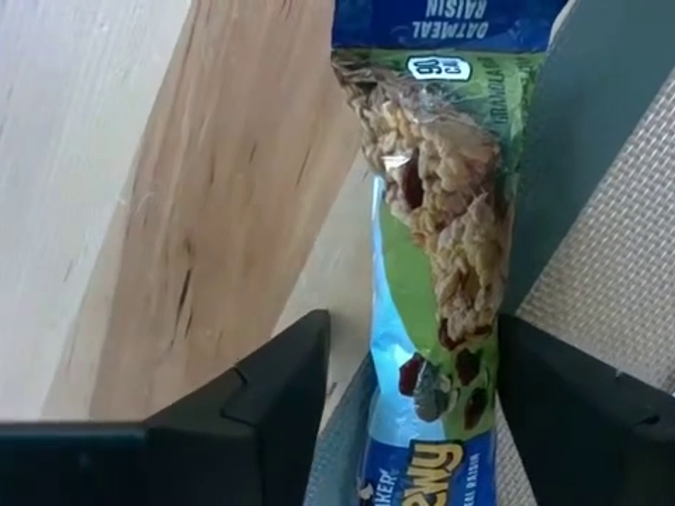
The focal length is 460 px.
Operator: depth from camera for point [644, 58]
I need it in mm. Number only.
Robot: 88
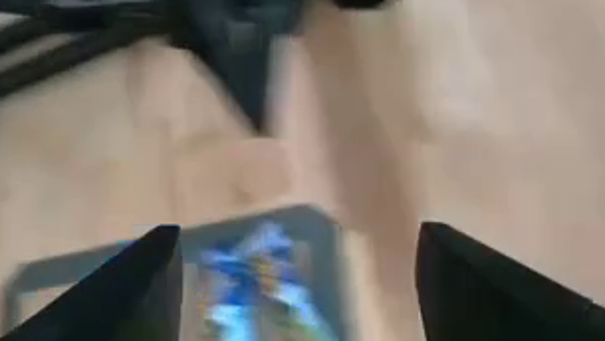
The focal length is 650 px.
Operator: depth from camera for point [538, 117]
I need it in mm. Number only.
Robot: 418
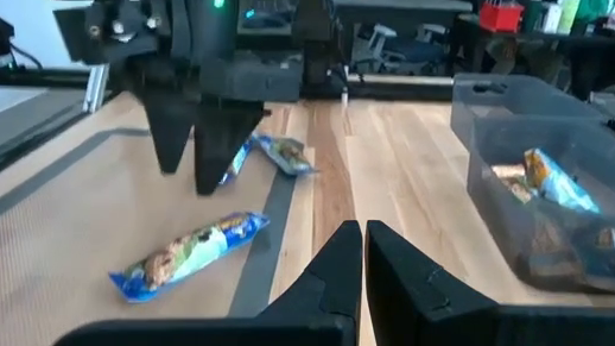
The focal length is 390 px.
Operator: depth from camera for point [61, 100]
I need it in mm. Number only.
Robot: 761
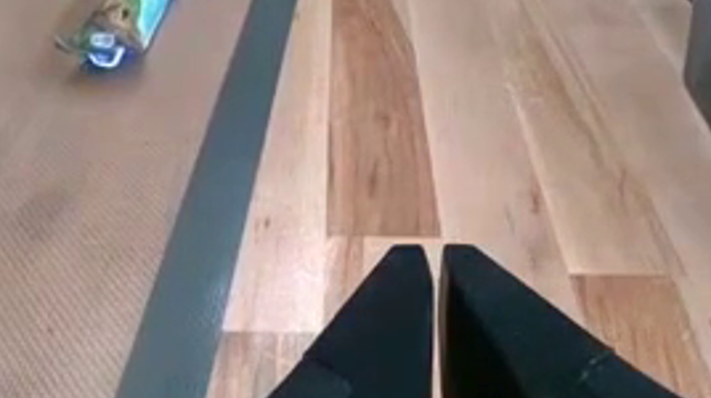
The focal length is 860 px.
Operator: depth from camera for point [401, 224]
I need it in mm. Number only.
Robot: 337
